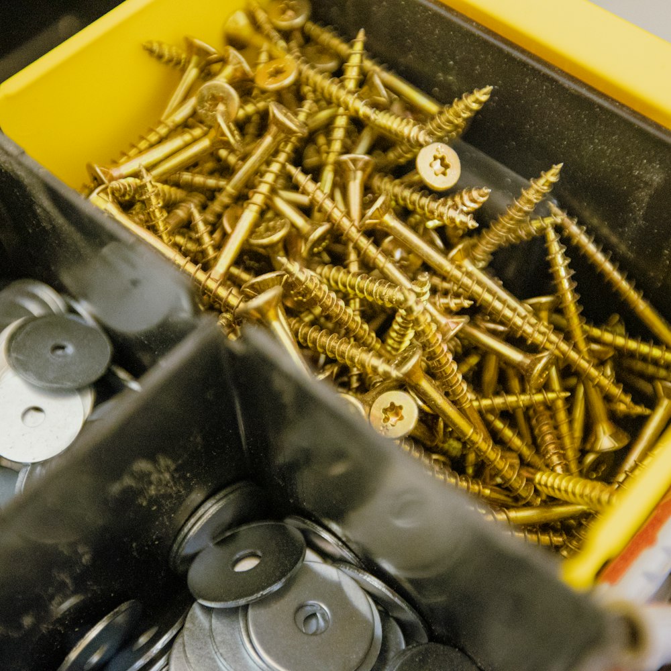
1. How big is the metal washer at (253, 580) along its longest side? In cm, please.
2.2
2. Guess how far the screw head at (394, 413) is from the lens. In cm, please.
17.9
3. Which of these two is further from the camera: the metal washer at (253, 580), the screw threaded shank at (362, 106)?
screw threaded shank
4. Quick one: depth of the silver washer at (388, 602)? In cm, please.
17.4
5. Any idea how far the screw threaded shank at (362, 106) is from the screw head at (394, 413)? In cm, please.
7.2
